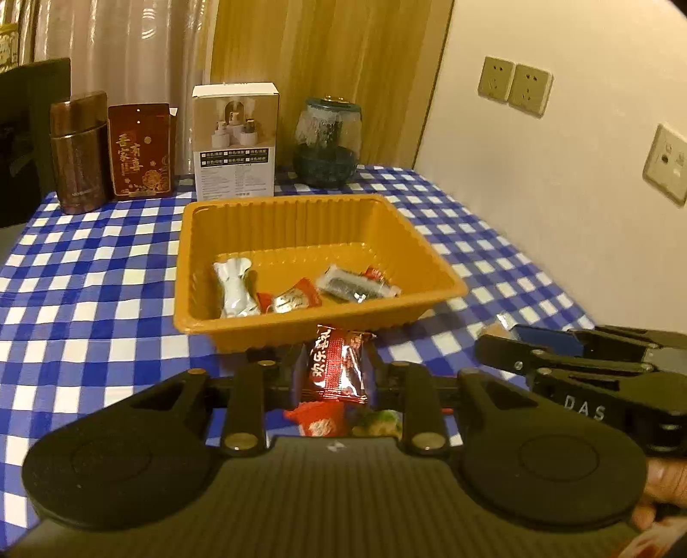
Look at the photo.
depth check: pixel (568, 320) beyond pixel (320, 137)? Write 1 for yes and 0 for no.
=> 0
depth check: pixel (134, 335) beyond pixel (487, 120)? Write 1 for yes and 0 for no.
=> 0
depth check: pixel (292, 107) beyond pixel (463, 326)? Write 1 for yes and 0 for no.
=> 1
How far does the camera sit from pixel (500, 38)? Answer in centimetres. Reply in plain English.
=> The camera sees pixel (500, 38) at a depth of 45.5 cm.
